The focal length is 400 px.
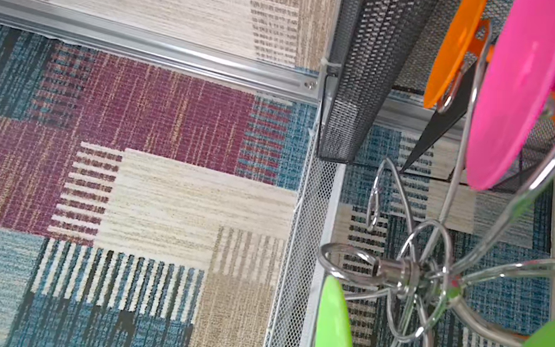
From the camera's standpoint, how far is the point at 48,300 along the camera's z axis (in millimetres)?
576

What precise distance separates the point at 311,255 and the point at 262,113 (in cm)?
23.8

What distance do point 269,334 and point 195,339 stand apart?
105 millimetres

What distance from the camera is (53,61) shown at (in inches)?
27.14

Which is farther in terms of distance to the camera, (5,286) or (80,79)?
(80,79)

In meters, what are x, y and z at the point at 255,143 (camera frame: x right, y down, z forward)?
(-0.028, -0.041, 0.654)

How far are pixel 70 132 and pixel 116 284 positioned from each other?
0.723 ft

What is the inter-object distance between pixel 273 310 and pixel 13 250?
351mm

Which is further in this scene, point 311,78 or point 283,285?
point 311,78

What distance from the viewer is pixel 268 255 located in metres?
0.60

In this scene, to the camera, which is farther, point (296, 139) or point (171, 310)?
point (296, 139)

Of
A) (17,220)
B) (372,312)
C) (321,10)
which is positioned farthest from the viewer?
(17,220)

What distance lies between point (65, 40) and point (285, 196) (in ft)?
1.31

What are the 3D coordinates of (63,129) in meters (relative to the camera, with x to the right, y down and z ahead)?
(-0.299, -0.054, 0.653)

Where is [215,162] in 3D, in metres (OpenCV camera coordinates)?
(-0.088, -0.012, 0.642)

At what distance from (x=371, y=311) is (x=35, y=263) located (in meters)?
0.46

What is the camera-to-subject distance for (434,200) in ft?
2.04

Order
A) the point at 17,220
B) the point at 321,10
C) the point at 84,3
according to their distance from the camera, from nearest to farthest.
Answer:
the point at 321,10 < the point at 17,220 < the point at 84,3

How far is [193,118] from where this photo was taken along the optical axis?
0.67 metres

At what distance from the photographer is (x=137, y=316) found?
56.9 cm

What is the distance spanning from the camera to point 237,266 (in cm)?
59.3

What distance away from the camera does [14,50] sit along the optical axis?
0.69 meters

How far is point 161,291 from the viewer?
0.58m
